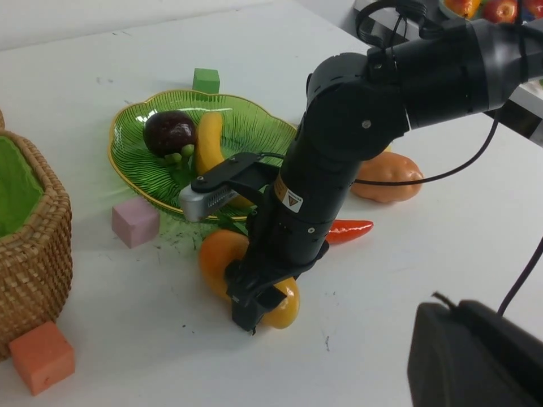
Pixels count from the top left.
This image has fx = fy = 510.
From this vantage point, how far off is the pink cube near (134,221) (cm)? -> 49.7
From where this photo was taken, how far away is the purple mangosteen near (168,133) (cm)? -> 58.0
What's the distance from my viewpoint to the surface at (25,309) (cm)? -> 37.8
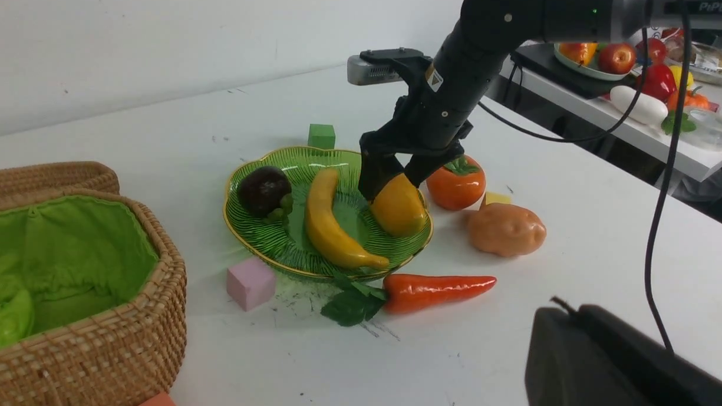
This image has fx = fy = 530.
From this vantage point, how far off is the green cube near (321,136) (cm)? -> 73.9
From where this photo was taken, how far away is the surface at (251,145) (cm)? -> 76.7
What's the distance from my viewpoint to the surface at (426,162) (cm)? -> 56.6
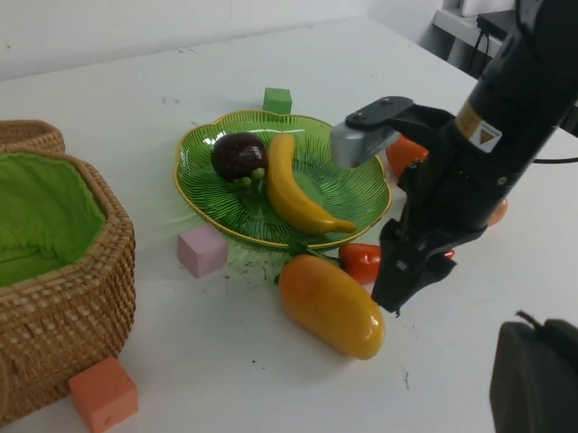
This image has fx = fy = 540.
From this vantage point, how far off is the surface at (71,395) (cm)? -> 40.5
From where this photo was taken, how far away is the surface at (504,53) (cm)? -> 30.8
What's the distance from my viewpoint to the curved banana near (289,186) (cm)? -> 57.9
